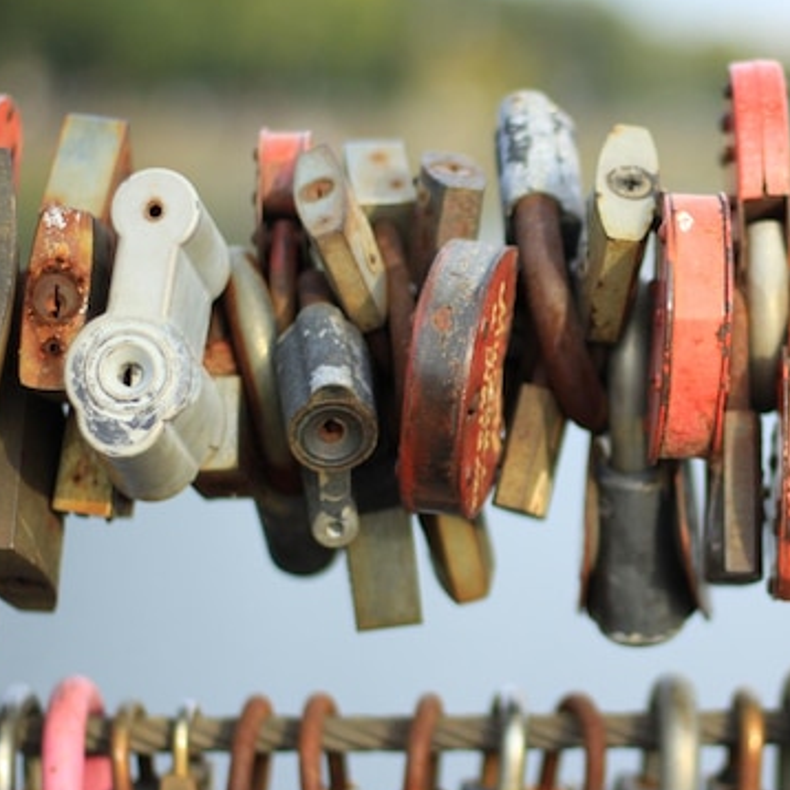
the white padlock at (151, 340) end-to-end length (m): 0.080
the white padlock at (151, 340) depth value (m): 0.670
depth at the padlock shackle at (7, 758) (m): 0.771
